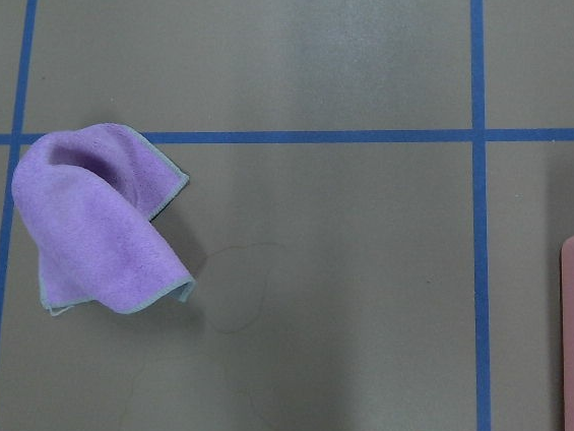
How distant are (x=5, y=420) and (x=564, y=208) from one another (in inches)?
18.95

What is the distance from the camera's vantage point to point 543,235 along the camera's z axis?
354 millimetres

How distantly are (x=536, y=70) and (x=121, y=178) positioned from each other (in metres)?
0.343

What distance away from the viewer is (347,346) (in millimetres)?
364

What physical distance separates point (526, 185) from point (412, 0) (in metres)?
0.179

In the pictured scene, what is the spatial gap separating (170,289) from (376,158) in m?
0.189

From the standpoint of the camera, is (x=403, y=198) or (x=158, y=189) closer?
(x=403, y=198)

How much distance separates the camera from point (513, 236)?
357mm

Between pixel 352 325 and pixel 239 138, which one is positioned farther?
pixel 239 138

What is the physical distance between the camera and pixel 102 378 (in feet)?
1.272

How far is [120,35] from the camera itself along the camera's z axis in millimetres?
424

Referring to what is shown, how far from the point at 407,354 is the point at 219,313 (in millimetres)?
151

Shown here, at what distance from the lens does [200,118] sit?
1.326ft

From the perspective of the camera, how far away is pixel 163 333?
15.17 inches

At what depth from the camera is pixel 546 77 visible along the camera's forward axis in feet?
1.207

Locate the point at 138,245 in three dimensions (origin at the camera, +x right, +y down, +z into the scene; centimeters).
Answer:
(-10.4, 2.1, 33.3)

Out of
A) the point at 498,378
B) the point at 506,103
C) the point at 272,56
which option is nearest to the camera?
the point at 498,378

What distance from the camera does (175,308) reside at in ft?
1.268

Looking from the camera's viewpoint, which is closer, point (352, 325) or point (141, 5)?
point (352, 325)

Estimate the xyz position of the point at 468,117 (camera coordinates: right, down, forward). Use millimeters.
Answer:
(145, -78, 373)

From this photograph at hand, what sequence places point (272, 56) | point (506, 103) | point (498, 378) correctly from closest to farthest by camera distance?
1. point (498, 378)
2. point (506, 103)
3. point (272, 56)

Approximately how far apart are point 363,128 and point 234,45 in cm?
13.5

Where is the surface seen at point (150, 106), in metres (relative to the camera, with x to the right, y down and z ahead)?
(-0.118, -0.095, 0.412)
